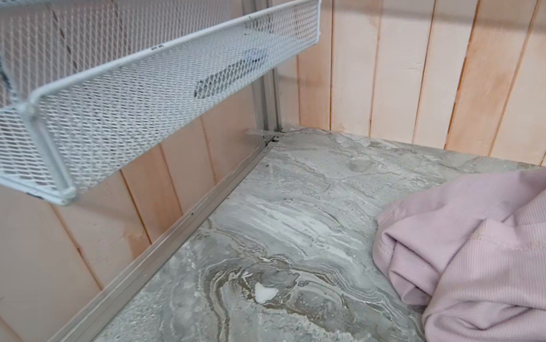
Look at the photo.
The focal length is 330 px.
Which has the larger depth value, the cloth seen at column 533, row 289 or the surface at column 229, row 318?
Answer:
Measured from the camera, the farther of the cloth seen at column 533, row 289 and the surface at column 229, row 318 is the surface at column 229, row 318.
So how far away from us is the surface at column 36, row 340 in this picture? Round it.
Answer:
The surface at column 36, row 340 has a depth from the camera of 12 in.
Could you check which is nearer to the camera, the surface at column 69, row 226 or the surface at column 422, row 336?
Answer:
Measured from the camera, the closer of the surface at column 69, row 226 and the surface at column 422, row 336 is the surface at column 422, row 336.
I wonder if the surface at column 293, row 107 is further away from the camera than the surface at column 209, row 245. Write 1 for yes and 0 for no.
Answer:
1
